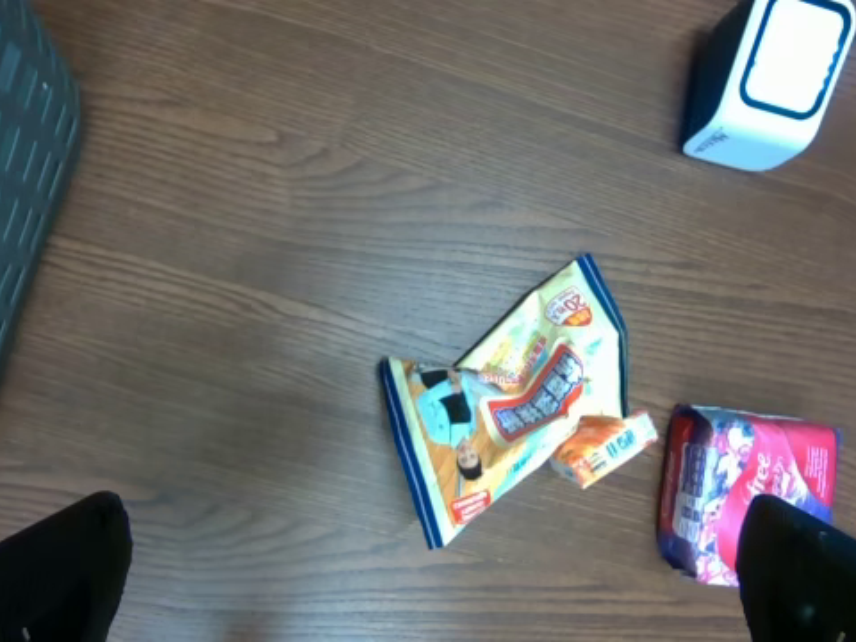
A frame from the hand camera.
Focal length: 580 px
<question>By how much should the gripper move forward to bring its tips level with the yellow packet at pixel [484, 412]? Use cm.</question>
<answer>27.8 cm or so.</answer>
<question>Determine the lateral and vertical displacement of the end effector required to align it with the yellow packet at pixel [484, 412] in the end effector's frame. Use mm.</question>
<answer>The sideways and vertical offset from the gripper's axis to the yellow packet at pixel [484, 412] is 42 mm to the right and 171 mm down.</answer>
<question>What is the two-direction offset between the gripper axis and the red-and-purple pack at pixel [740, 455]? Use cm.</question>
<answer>You'd move 24.1 cm to the right and 21.3 cm down.</answer>
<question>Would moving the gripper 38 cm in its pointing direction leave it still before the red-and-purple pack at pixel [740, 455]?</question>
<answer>No</answer>
